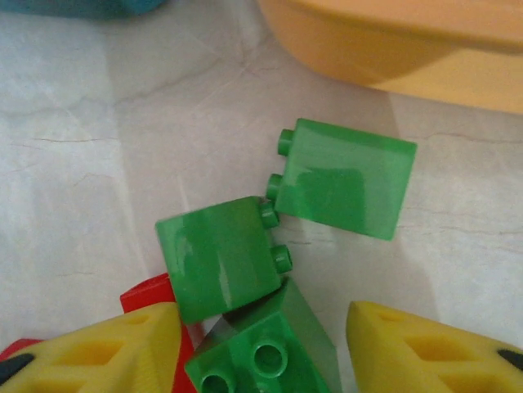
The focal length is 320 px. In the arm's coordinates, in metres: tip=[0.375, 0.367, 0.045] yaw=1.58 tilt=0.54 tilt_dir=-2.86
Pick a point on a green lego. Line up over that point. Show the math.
Green lego: pixel (274, 357)
Going straight down, the gripper lands at: (262, 318)
Gap right in the image: about 0.005 m
Gap up in the image: about -0.004 m
Image right, in the arm's axes = (cos(yaw), sin(yaw)) = (cos(1.58), sin(1.58)) = (-0.009, 1.000)
Image up, in the arm's axes = (-sin(yaw), cos(yaw)) = (-1.000, -0.009)
Move = gap right * image right + gap up * image up = 0.005 * (-0.009, 1.000) + (-0.004) * (-1.000, -0.009) = (0.004, 0.005) m
Target = tip + move = (0.375, 0.367) + (0.004, 0.005) = (0.379, 0.372) m
Length of the move = sqrt(0.004^2 + 0.005^2) = 0.006 m
Lined up before moving (within 0.02 m)? 0.006 < 0.02, so yes
